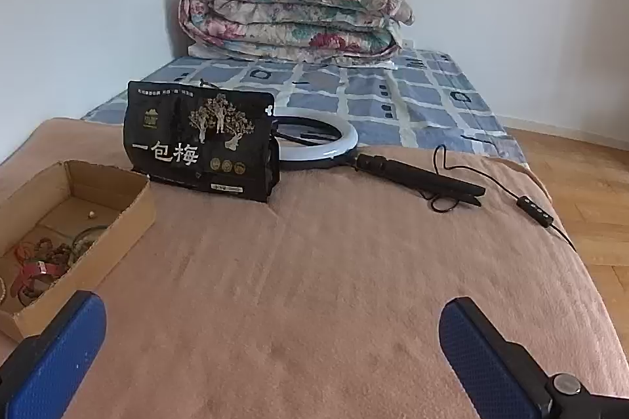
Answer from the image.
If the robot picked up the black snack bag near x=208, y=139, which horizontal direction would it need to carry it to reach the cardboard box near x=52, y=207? Left.
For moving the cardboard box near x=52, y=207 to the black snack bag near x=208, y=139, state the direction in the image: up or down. Up.
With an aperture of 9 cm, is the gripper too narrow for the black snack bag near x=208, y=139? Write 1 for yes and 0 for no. 1
